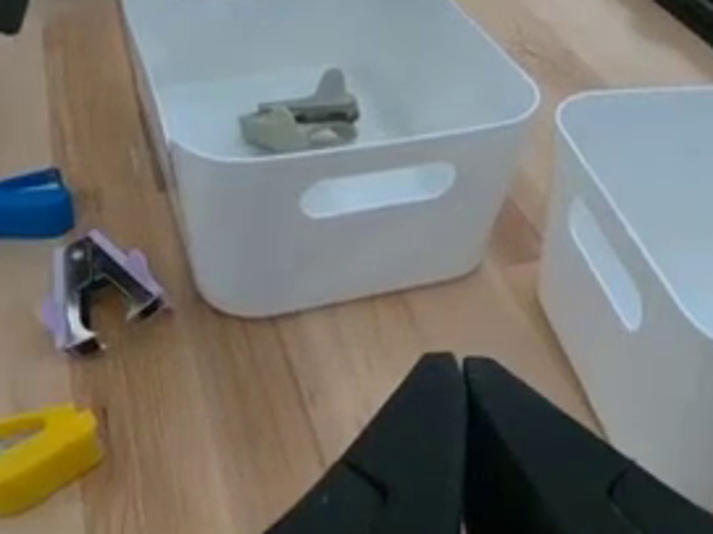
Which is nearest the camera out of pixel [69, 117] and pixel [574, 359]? Pixel [574, 359]
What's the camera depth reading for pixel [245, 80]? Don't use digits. Eighteen inches
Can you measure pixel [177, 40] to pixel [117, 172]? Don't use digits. Three inches
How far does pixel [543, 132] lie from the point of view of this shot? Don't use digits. Eighteen inches
